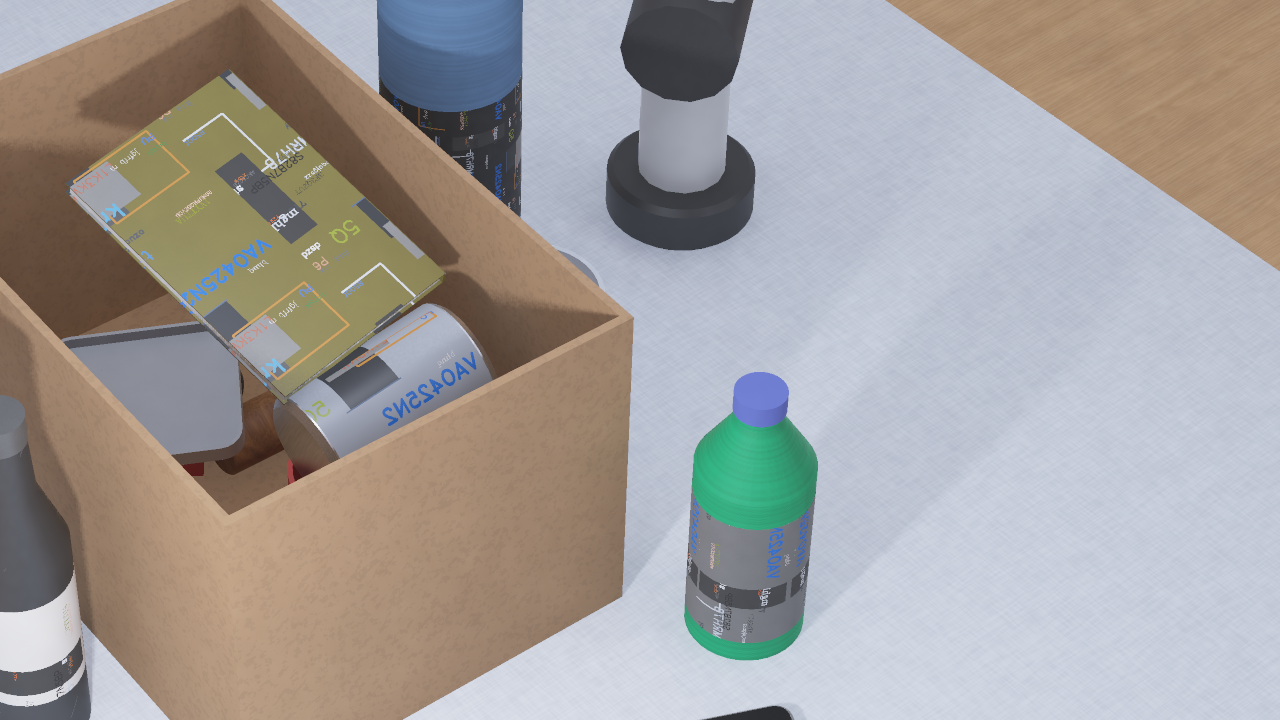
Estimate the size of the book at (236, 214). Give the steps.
Physical size ≈ 18.3 cm
Edge pixels: (146, 126), (366, 341)
Size in pixels = sqrt((366 - 146)^2 + (341 - 126)^2) = 308 px
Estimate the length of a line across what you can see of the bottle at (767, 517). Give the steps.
Physical size ≈ 6.8 cm
Edge pixels: (690, 512), (812, 520)
Size in pixels = sqrt((812 - 690)^2 + (520 - 512)^2) = 122 px
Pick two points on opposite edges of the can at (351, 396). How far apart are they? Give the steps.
Physical size ≈ 12.2 cm
Edge pixels: (278, 434), (473, 334)
Size in pixels = sqrt((473 - 278)^2 + (434 - 334)^2) = 219 px
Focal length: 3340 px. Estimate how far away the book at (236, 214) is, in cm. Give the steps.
Distance from the camera = focal length * physical size / size in pixels = 3340 * 18.3 / 308 = 198.4 cm
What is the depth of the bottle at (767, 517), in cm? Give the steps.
Distance from the camera = focal length * physical size / size in pixels = 3340 * 6.8 / 122 = 186.2 cm
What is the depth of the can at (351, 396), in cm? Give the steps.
Distance from the camera = focal length * physical size / size in pixels = 3340 * 12.2 / 219 = 186.1 cm
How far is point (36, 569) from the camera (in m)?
1.750
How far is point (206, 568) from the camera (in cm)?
171.6
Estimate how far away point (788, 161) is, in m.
2.235
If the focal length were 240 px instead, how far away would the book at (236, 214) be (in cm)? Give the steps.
Distance from the camera = focal length * physical size / size in pixels = 240 * 18.3 / 308 = 14.3 cm
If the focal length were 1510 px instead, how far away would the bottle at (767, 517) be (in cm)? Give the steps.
Distance from the camera = focal length * physical size / size in pixels = 1510 * 6.8 / 122 = 84.2 cm
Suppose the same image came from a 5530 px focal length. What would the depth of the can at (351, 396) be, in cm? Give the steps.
Distance from the camera = focal length * physical size / size in pixels = 5530 * 12.2 / 219 = 308.1 cm
